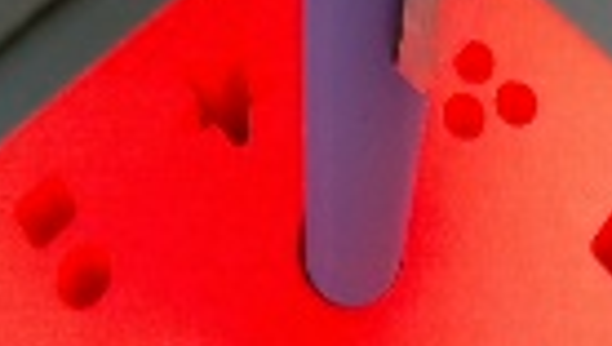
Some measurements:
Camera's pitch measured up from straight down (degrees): 31
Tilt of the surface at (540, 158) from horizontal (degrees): 1
